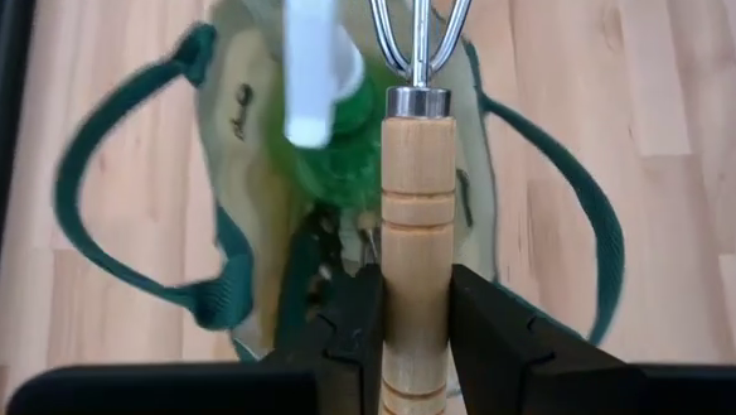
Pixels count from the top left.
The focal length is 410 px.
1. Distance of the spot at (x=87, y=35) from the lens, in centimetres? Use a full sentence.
The camera sees the spot at (x=87, y=35) at a depth of 33.1 cm.
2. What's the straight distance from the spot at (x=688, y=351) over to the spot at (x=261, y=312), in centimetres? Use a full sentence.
The actual distance between the spot at (x=688, y=351) and the spot at (x=261, y=312) is close to 30.0 cm.
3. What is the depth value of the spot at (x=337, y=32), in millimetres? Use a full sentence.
The camera sees the spot at (x=337, y=32) at a depth of 126 mm.
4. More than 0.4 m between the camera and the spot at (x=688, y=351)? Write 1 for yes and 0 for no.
0
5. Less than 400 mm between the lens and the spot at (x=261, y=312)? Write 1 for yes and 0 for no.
1
